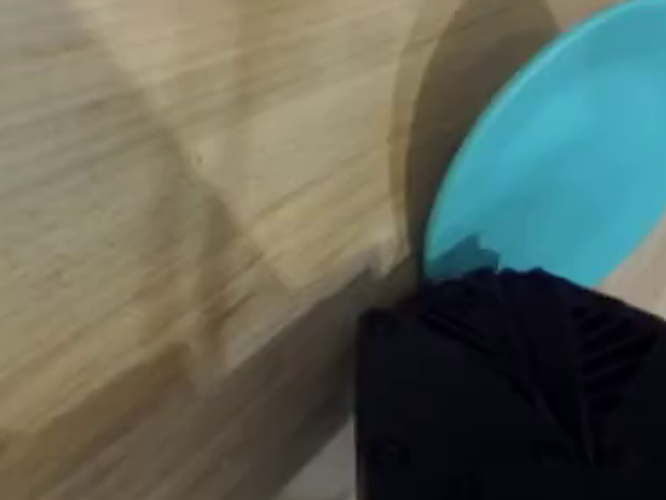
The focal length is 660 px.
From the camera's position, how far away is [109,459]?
120mm

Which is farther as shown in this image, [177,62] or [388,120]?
[388,120]

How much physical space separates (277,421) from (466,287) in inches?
2.35

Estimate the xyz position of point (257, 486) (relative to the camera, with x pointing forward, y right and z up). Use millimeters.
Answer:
(154, -18, -55)

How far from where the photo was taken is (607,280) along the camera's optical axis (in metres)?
0.330

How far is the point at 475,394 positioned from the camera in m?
0.138

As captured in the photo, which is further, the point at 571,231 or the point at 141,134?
the point at 571,231

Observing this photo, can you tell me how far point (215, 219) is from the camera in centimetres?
12.7

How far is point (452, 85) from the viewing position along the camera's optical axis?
0.183 meters

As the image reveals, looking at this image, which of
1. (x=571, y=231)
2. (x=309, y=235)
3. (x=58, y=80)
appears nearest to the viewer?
(x=58, y=80)

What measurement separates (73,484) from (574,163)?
0.155 metres

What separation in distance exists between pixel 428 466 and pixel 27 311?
0.248 ft

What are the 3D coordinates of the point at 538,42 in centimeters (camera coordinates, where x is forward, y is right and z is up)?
(22.0, 7.0, 7.0)

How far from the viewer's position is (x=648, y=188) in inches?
8.09

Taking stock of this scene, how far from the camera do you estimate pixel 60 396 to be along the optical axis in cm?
10.9

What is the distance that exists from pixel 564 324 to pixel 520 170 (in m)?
0.048

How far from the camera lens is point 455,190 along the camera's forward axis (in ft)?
0.604

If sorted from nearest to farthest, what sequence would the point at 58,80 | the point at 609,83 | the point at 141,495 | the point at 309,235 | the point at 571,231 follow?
the point at 58,80 → the point at 141,495 → the point at 309,235 → the point at 609,83 → the point at 571,231

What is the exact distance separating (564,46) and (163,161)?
105 mm

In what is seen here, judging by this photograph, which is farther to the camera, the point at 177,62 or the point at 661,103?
the point at 661,103

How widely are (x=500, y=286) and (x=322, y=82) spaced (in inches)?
2.88

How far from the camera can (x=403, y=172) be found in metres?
0.173

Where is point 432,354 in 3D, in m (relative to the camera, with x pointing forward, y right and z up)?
(0.148, 0.022, -0.023)
